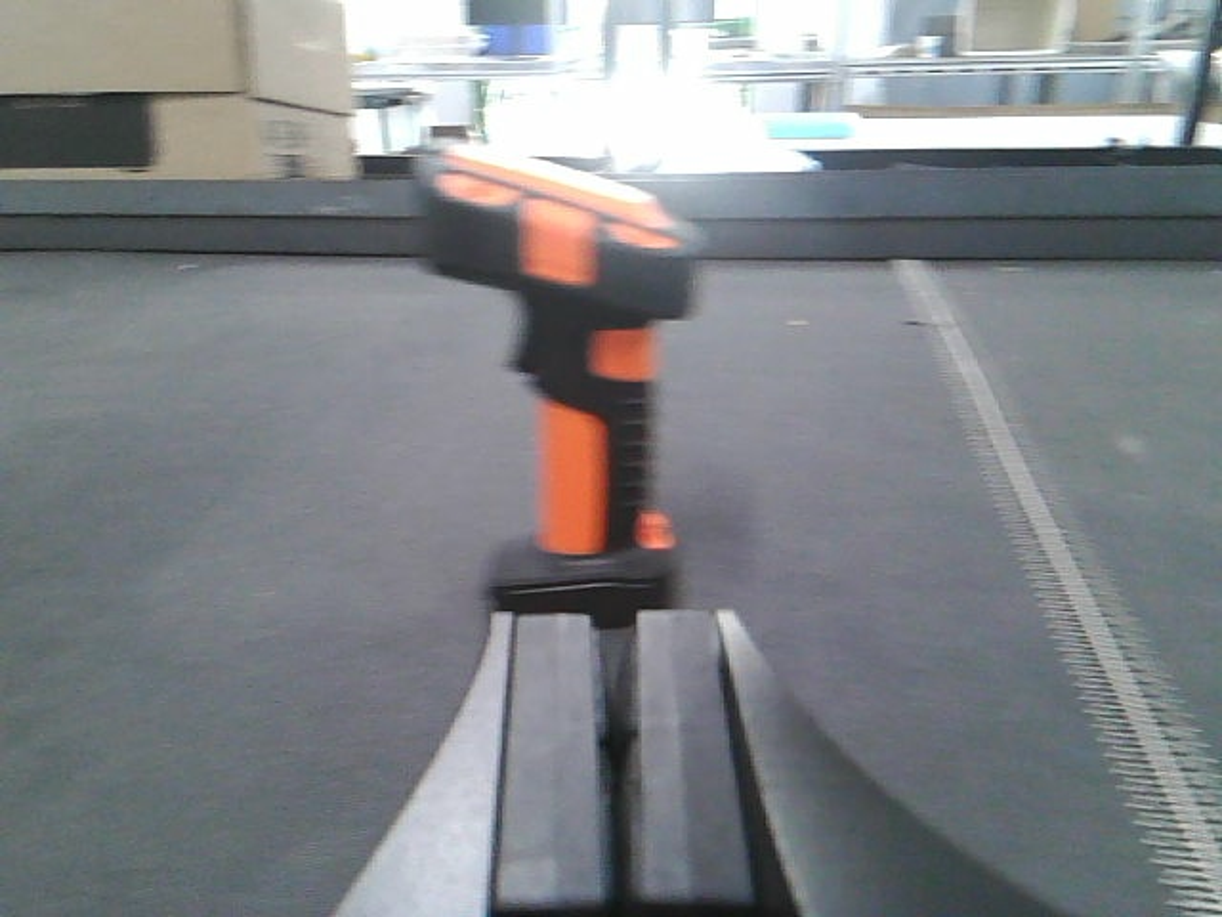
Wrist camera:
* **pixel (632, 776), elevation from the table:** 16.1 centimetres.
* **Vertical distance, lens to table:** 22.5 centimetres.
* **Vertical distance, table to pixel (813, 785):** 16.3 centimetres.
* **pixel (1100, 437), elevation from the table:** 0.0 centimetres.
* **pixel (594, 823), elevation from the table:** 16.2 centimetres.
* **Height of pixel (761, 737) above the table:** 16.2 centimetres.
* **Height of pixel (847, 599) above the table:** 0.0 centimetres.
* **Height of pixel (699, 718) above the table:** 16.1 centimetres.
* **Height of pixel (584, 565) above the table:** 2.7 centimetres.
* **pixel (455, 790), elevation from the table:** 16.2 centimetres.
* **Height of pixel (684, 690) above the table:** 16.1 centimetres.
